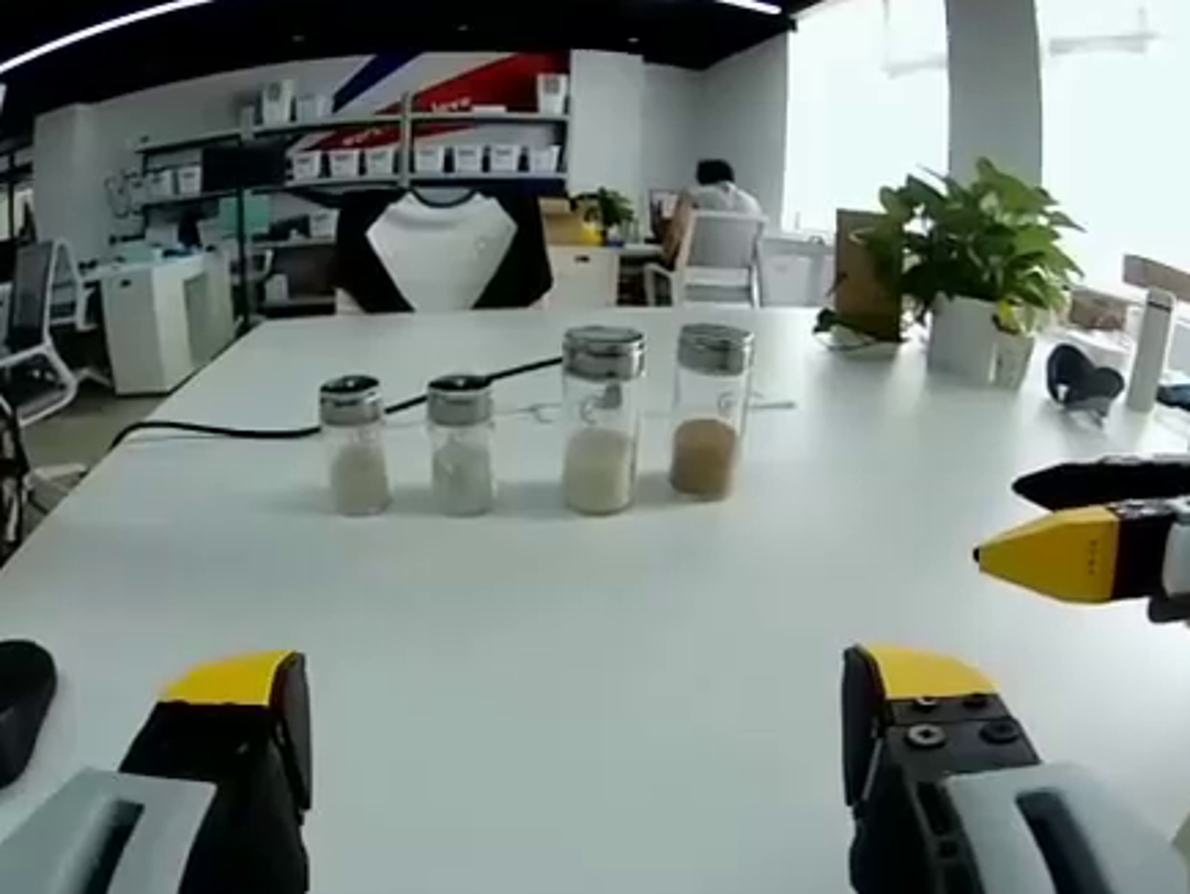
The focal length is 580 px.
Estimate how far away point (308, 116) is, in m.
4.331
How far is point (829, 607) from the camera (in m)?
0.303
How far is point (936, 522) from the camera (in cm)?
39.0
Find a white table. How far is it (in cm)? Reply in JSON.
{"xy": [563, 601], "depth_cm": 31.2}
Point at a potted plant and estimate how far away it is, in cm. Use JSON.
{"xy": [974, 259], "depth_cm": 73.5}
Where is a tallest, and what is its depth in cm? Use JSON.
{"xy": [711, 415], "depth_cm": 41.0}
